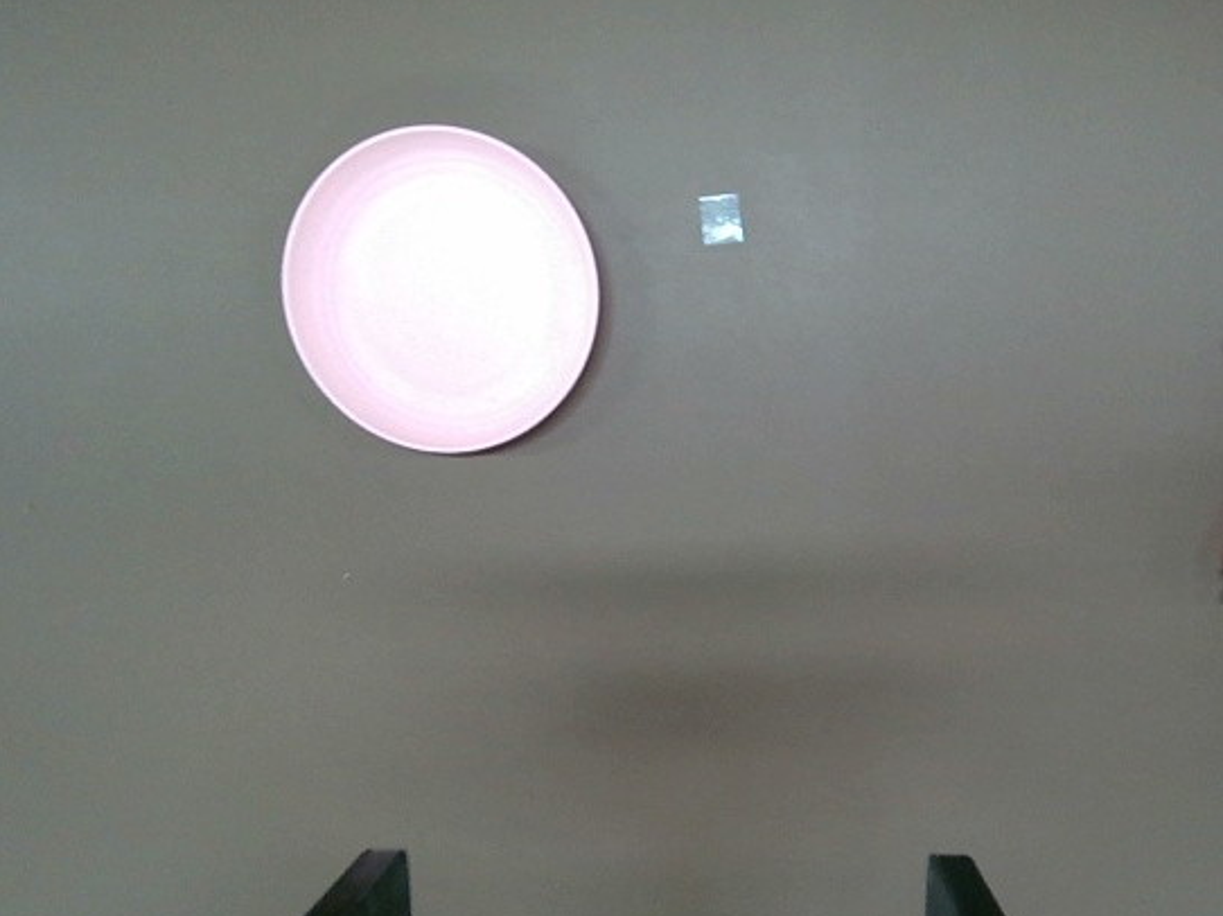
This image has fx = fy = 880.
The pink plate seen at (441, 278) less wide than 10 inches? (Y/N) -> Y
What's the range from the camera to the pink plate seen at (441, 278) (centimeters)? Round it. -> roughly 56 centimeters
